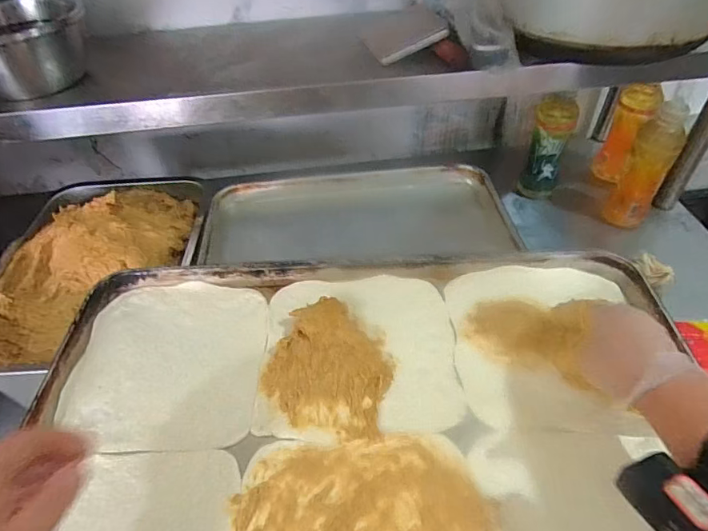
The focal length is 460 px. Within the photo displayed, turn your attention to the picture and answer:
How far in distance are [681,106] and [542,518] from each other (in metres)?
0.654

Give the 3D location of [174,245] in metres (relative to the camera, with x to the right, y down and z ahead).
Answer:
(-0.244, -0.027, 0.625)

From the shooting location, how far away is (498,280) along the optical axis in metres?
0.521

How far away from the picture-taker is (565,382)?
429mm

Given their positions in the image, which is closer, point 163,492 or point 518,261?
point 163,492

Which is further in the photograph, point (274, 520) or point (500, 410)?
point (500, 410)

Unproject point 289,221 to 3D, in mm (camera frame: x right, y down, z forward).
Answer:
(-93, -62, 660)

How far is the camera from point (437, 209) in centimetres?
65.9

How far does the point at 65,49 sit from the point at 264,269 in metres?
0.461

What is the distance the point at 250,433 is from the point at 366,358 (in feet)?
0.411

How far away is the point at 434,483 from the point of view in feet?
1.226

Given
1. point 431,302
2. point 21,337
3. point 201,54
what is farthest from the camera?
point 201,54

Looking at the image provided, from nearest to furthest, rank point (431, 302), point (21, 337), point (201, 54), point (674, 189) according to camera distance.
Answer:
point (431, 302), point (21, 337), point (201, 54), point (674, 189)

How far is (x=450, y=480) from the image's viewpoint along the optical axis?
375mm

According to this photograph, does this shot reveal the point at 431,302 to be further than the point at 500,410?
Yes

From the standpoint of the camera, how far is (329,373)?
44.3 centimetres

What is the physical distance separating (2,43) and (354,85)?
46.1 cm

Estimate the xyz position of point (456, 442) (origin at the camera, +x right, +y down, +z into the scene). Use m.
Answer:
(0.088, 0.152, 0.396)

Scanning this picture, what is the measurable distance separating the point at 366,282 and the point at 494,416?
7.84 inches

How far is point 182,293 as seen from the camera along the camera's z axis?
532 mm

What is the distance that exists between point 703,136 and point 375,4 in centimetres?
60.3

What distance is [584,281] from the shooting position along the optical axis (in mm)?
512

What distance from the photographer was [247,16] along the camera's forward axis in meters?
0.822
